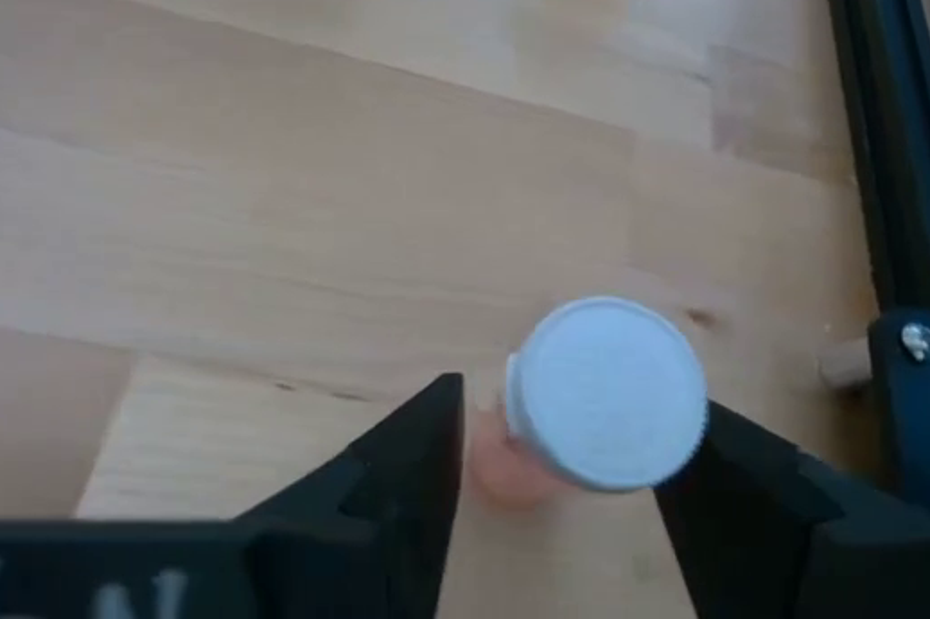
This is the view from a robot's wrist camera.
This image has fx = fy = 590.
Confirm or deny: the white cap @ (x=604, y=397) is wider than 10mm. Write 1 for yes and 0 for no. 1
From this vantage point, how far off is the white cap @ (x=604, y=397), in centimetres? Approximately 7.3cm.
